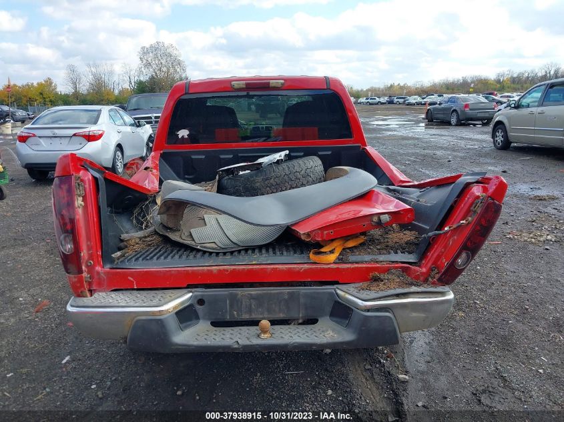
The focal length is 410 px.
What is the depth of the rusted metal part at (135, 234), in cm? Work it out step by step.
Opposite edges: (120, 238), (154, 230)
Physical size: about 23.5 cm
Apparent size = sqrt((154 - 120)^2 + (238 - 230)^2) = 35 px
Distance = focal length * physical size / apparent size = 410 * 23.5 / 35 = 275.3 cm
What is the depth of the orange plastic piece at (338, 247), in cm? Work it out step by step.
Opposite edges: (312, 261), (365, 237)
Physical size: about 33.3 cm
Apparent size = sqrt((365 - 312)^2 + (261 - 237)^2) = 58 px
Distance = focal length * physical size / apparent size = 410 * 33.3 / 58 = 235.4 cm
